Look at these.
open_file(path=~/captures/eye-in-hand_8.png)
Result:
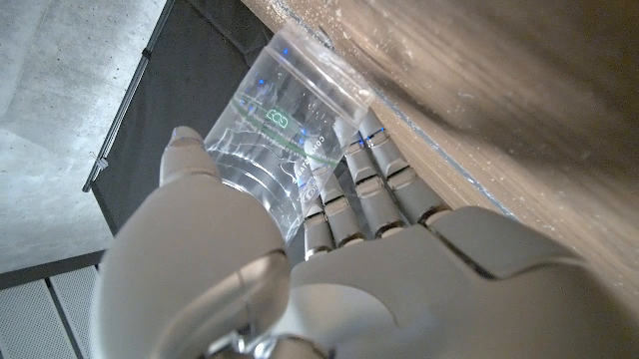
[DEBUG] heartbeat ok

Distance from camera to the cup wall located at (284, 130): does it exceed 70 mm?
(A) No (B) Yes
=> B
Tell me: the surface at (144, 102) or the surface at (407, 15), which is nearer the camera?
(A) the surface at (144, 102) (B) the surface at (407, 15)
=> B
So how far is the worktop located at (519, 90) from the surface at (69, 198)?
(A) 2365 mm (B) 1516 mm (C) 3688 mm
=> B
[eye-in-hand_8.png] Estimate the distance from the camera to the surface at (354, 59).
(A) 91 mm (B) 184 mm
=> B
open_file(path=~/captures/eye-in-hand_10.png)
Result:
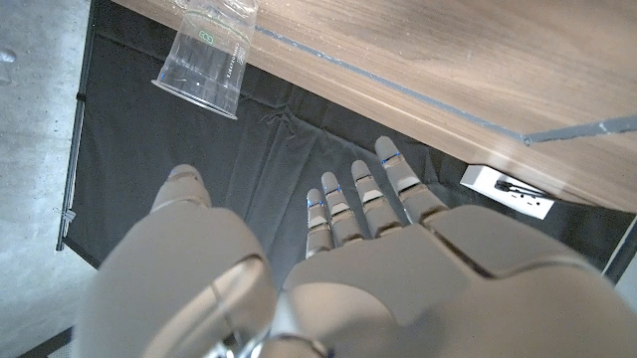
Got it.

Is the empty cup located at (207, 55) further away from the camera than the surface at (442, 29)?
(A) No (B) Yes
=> B
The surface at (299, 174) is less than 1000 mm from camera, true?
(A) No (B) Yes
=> B
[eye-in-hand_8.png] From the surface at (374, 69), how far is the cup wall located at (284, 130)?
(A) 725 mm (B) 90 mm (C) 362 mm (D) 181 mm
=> B
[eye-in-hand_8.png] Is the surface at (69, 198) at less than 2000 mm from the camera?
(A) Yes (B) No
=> A
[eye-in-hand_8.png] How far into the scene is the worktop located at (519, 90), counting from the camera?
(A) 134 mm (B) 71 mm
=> B
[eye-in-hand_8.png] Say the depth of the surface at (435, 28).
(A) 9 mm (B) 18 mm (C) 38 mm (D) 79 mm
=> D
